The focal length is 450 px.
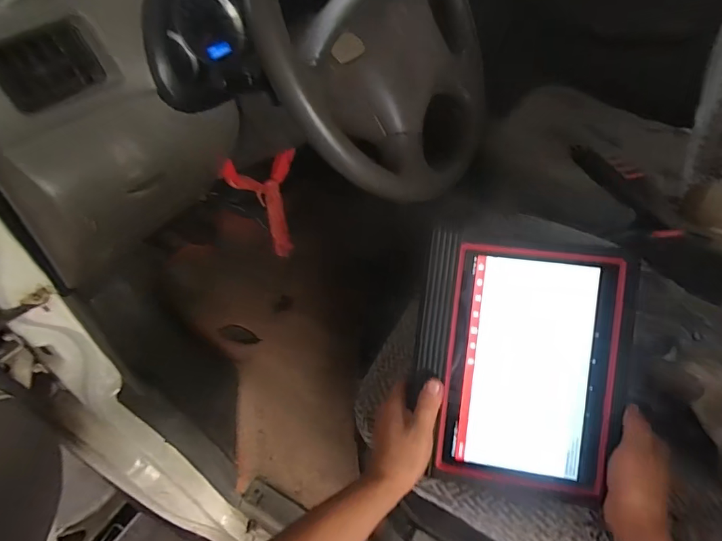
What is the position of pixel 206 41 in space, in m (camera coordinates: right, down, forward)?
(-0.212, -0.315, 0.612)

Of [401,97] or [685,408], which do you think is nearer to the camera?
[401,97]

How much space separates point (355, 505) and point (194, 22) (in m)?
0.625

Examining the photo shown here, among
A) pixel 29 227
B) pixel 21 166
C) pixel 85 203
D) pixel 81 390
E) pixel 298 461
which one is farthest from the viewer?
pixel 298 461

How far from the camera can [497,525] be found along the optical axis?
497mm

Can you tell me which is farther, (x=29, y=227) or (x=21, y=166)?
(x=29, y=227)

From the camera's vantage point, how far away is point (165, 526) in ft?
3.727

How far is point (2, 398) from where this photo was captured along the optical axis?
0.545 m

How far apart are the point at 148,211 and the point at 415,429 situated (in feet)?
1.395

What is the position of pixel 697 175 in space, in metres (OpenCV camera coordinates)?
(0.565, -0.159, 0.749)

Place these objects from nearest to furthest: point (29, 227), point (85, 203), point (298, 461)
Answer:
point (85, 203) < point (29, 227) < point (298, 461)

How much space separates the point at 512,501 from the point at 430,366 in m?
0.179

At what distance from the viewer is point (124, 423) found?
752 millimetres

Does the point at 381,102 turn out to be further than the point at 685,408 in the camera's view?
No

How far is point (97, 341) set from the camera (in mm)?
660

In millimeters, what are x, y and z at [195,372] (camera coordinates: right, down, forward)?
(-346, 213, 930)

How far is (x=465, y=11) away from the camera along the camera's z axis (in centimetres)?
58.0

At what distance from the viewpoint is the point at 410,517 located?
1.936 feet

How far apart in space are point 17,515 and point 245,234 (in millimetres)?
676

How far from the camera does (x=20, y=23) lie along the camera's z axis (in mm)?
404

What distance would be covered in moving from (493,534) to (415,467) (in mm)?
161

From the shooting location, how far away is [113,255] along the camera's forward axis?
0.621 m

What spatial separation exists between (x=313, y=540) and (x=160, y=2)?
0.555 m
